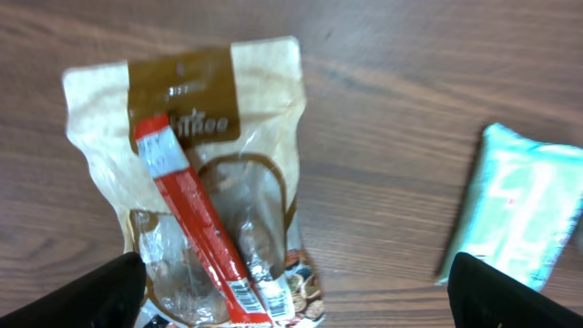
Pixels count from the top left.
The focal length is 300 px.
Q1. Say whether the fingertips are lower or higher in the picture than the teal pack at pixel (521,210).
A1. Lower.

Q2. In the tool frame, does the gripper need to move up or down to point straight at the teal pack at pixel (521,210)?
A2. Down.

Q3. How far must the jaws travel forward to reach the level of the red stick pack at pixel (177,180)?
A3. ~85 millimeters.

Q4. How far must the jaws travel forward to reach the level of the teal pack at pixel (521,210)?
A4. ~105 millimeters.

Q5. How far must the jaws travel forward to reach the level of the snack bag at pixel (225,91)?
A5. ~123 millimeters.

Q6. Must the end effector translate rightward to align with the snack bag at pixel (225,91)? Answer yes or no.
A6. No.

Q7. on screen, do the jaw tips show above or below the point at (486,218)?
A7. Below.

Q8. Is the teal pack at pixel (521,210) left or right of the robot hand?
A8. Right.

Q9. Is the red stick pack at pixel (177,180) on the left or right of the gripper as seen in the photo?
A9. Left.

